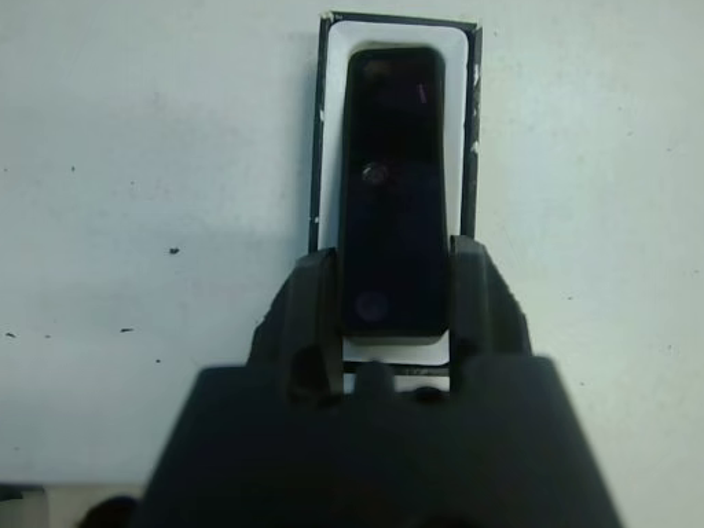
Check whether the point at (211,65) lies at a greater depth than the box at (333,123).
Yes.

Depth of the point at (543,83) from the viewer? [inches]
5.7 inches.

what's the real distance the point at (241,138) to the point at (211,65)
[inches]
1.1 inches.

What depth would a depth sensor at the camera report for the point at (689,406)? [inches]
5.6 inches.

